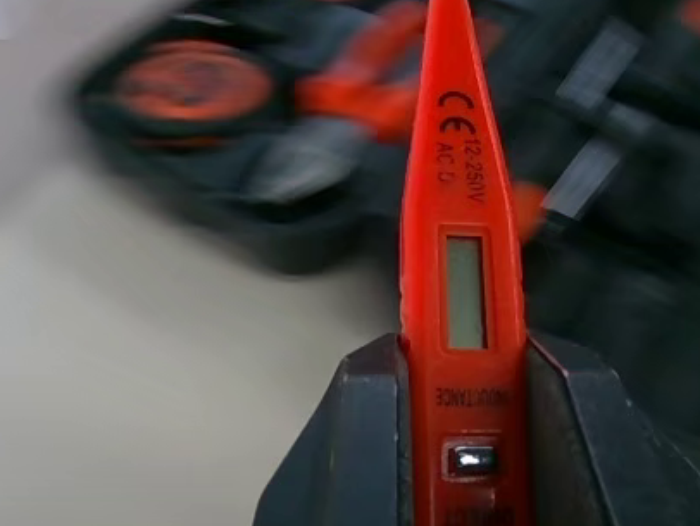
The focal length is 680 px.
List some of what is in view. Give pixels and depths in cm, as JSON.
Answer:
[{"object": "small orange tester", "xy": [466, 300], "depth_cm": 9.0}]

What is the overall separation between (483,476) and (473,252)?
3.0cm

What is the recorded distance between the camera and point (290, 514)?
0.203 ft

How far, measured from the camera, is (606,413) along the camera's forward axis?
2.70 inches

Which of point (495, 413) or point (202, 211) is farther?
point (202, 211)

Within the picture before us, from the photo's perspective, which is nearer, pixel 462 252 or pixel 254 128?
pixel 462 252

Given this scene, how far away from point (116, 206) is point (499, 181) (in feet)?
0.546

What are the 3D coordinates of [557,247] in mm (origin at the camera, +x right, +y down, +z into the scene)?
(68, -5, 222)

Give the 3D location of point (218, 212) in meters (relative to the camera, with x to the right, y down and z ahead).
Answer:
(-0.042, -0.016, 0.227)

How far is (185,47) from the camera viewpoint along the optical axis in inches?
10.92

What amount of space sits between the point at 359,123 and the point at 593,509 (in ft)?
0.705

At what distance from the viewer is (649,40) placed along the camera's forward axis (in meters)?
0.293

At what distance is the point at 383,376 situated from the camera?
0.078 metres

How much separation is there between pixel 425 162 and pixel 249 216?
135mm

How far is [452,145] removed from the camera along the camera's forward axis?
3.95 inches

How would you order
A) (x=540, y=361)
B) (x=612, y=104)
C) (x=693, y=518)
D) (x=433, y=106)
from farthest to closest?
(x=612, y=104), (x=433, y=106), (x=540, y=361), (x=693, y=518)

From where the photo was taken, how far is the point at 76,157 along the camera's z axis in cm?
24.5

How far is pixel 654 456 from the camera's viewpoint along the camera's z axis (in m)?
0.063
